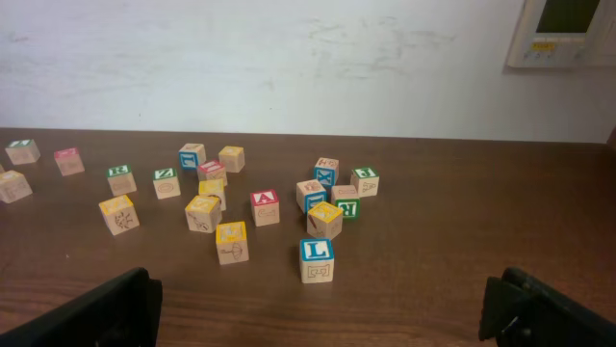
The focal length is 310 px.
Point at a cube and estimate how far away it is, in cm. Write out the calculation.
Pixel: (265, 204)
Endpoints: (263, 191), (268, 223)
Apparent span = sqrt((268 - 263)**2 + (223 - 191)**2) = 32 px
True span ~ 4.0 cm
Distance = focal length * true span / apparent span = 310 * 4.0 / 32 = 38.8 cm
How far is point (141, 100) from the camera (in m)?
0.61
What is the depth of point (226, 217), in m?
0.40
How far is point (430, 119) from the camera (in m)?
0.61
